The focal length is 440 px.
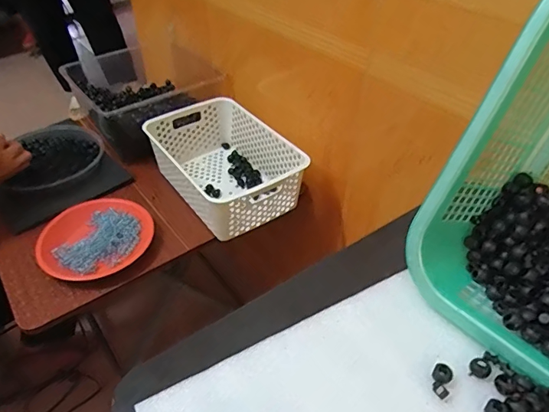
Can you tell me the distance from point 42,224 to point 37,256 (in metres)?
0.093

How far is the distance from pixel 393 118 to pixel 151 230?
1.560 ft

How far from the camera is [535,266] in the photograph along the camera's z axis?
1.347 feet

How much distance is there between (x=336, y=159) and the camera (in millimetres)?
855

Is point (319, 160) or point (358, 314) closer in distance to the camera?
point (358, 314)

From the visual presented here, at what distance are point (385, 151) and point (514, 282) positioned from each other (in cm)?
44.0

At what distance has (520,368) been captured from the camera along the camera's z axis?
0.371m

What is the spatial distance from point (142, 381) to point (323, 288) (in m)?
0.185

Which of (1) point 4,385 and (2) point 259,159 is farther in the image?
(1) point 4,385

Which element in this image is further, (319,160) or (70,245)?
(319,160)

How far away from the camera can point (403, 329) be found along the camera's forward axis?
40.0 cm

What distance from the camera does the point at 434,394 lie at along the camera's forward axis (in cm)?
35.6

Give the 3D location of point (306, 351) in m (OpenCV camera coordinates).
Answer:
(0.027, 0.126, 0.383)

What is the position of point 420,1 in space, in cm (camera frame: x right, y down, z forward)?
(18.8, -26.5, 57.8)

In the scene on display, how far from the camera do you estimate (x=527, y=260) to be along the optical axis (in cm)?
41.2

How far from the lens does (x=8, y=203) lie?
0.798 meters

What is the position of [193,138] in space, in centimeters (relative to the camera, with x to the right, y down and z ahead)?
(-18.4, -15.2, 97.6)

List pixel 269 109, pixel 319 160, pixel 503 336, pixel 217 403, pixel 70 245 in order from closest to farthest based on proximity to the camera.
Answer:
pixel 217 403, pixel 503 336, pixel 70 245, pixel 319 160, pixel 269 109

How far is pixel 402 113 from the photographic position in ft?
2.553

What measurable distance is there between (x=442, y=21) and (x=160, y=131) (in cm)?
56.7

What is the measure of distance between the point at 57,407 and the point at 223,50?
3.187ft

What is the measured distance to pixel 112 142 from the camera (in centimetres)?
94.5

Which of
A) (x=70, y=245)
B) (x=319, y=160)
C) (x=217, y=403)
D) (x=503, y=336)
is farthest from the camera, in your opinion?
(x=319, y=160)
